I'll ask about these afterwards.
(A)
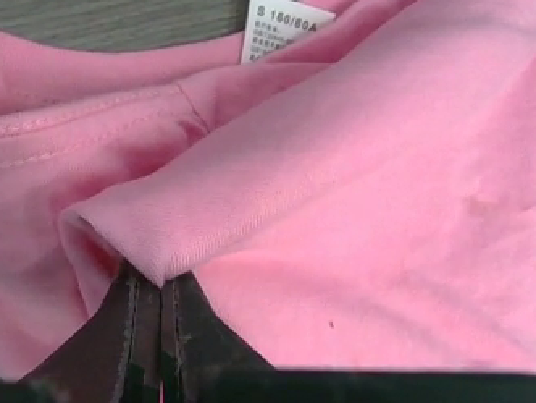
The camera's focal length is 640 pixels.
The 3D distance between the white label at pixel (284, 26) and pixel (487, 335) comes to 5 inches.
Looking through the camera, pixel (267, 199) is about 6 inches away.
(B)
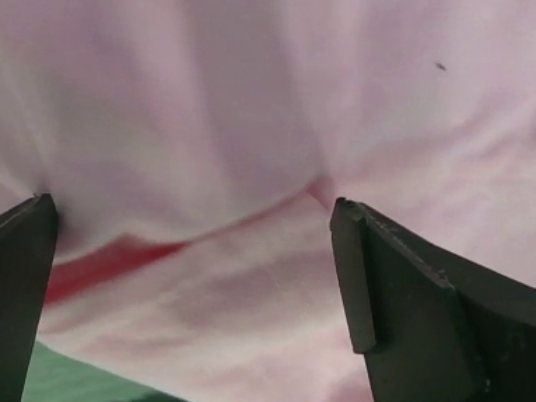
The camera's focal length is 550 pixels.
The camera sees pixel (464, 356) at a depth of 3 inches.
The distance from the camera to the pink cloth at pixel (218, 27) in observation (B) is 6 inches.
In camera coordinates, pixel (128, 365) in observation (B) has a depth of 7 inches.
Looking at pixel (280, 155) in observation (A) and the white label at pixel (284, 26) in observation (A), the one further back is the white label at pixel (284, 26) in observation (A).
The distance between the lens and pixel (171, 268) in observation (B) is 7 inches.
